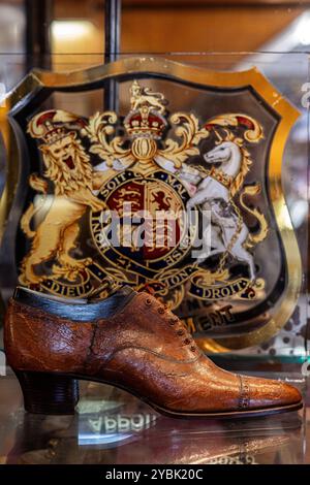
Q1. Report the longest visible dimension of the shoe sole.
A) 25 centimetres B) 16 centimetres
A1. A

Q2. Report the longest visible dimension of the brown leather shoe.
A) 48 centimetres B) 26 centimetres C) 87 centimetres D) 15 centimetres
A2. B

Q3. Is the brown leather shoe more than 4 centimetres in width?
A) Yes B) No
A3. A

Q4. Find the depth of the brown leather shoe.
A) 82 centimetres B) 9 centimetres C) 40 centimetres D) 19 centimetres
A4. A

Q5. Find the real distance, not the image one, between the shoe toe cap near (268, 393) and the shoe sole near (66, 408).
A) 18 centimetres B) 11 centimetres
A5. A

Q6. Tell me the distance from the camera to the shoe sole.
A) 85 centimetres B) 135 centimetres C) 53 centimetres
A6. A

